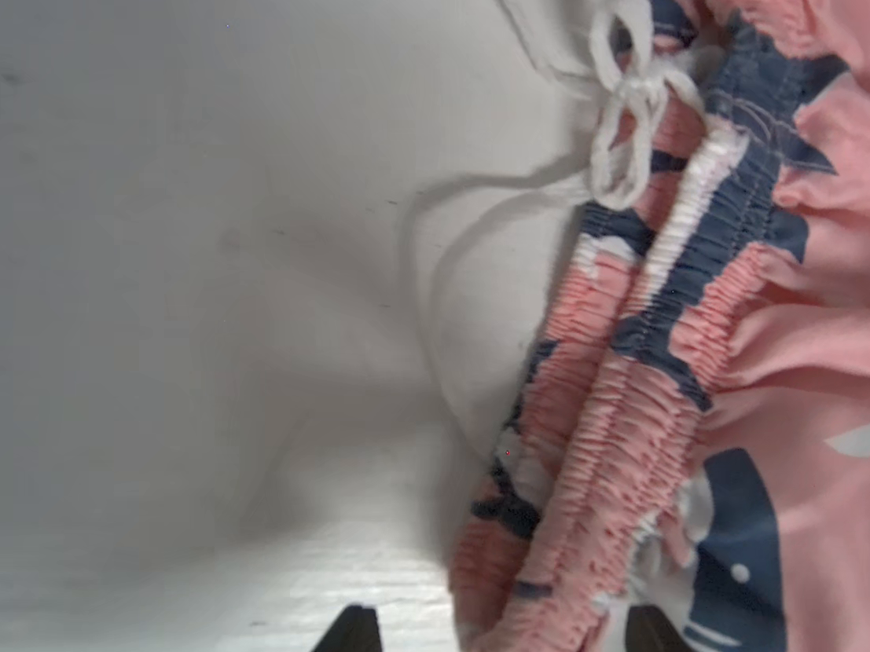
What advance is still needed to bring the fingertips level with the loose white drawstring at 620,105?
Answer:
Approximately 2.7 inches.
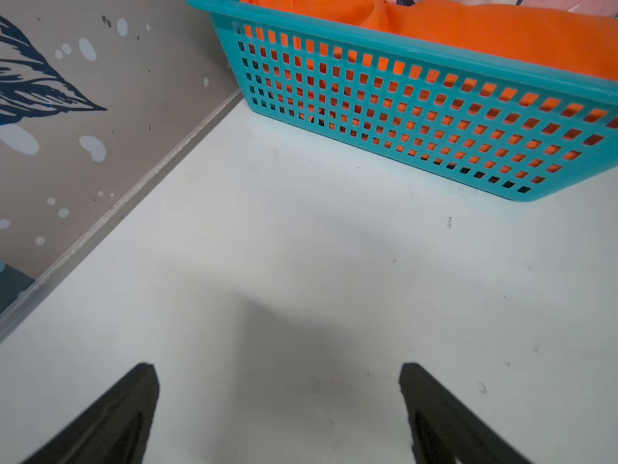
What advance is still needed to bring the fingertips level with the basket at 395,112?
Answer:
Approximately 5.9 inches.
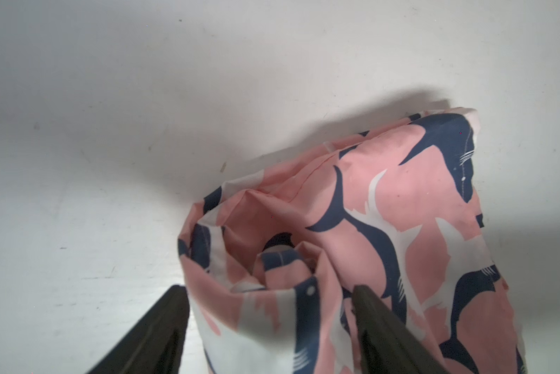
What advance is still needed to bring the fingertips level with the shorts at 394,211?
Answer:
Approximately 3.5 inches.
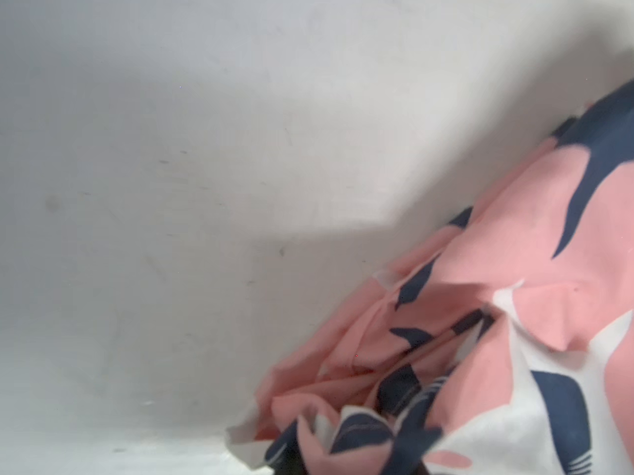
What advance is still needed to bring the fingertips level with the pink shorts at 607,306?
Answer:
Approximately 2.0 inches.
